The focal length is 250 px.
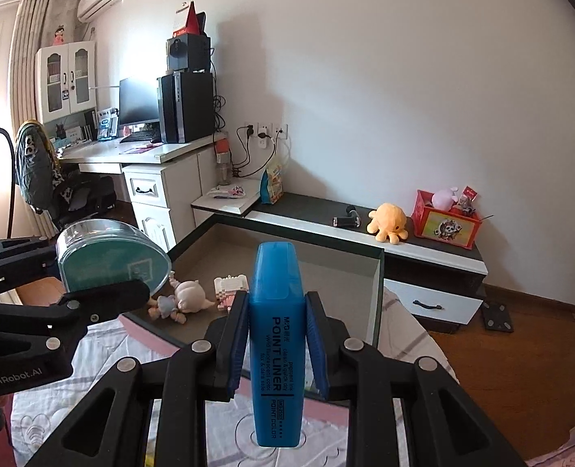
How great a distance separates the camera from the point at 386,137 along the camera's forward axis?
1122 millimetres

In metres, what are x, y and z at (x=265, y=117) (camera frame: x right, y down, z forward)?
(-0.117, -0.636, 1.272)

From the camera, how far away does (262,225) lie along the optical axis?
400mm

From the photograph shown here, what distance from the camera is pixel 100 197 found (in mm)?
1399

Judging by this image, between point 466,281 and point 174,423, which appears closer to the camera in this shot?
point 174,423

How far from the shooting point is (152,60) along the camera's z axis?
1.264 meters

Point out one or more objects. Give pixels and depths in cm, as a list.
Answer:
- box (377, 304): 27.0 cm
- blue marker (277, 348): 9.9 cm

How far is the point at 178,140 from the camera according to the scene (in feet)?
3.703

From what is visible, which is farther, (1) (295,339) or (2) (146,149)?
(2) (146,149)

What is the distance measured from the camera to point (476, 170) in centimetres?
101.3

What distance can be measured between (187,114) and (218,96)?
0.311m

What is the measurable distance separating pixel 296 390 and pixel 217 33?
1633 millimetres

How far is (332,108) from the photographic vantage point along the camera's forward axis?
1.141 m

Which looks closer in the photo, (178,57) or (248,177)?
(178,57)

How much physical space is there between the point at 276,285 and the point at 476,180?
55.41 inches

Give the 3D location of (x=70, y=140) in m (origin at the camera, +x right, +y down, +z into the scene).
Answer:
(-1.953, -0.858, 1.518)

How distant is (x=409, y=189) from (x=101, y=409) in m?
1.388

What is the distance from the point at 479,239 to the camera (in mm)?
1171
